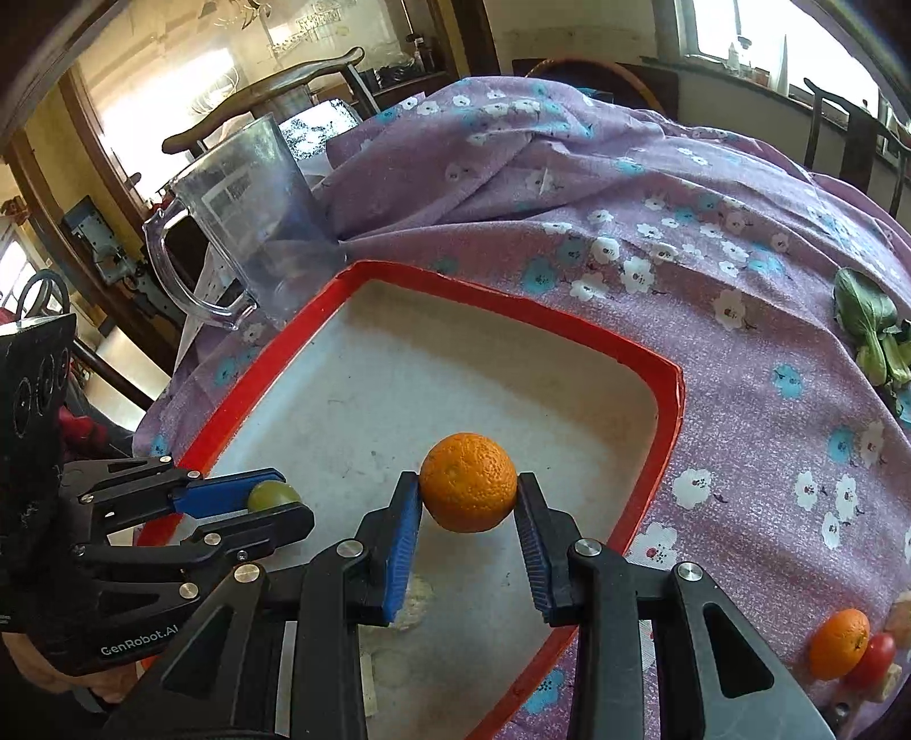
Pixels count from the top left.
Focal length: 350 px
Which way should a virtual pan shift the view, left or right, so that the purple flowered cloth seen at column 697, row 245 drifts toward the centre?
right
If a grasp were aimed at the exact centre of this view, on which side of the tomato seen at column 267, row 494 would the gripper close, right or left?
right
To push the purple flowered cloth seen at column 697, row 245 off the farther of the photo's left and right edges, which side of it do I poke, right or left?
right
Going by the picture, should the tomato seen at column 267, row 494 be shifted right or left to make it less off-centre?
right
